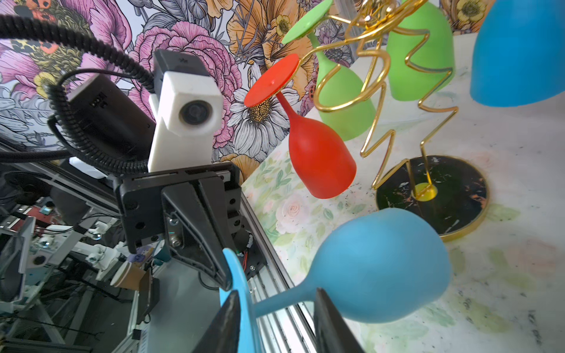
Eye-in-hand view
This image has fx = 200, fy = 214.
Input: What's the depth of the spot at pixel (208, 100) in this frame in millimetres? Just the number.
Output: 123
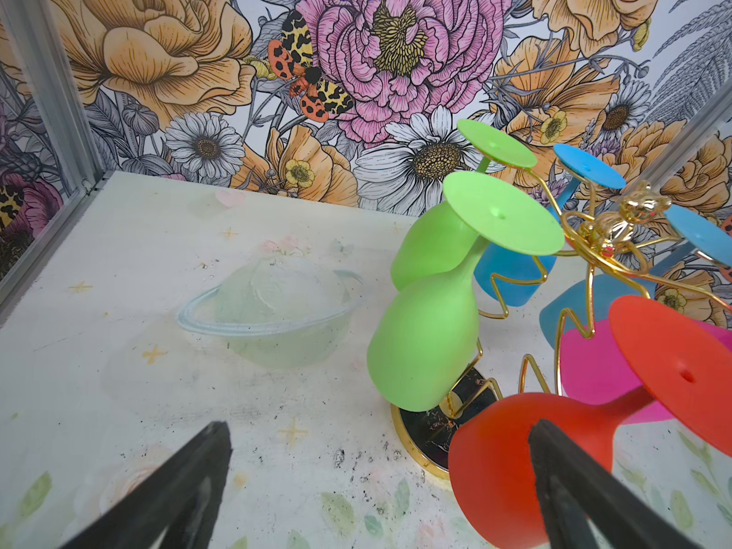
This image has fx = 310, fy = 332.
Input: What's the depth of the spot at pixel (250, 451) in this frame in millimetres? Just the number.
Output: 342
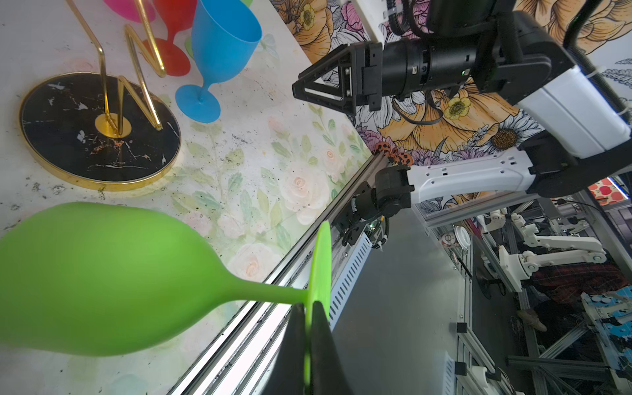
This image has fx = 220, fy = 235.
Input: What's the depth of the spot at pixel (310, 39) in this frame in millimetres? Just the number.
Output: 764
